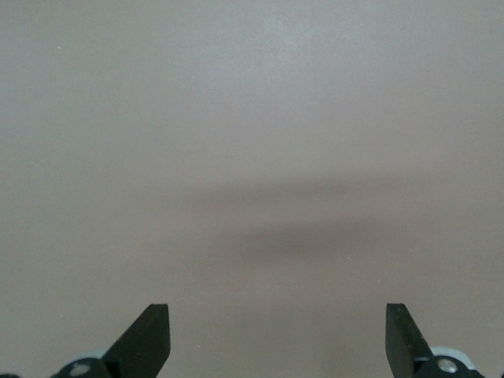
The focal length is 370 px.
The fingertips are 42.8 centimetres off the tabletop.
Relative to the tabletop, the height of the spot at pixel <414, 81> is 0.0 centimetres.
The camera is 57.7 centimetres above the tabletop.
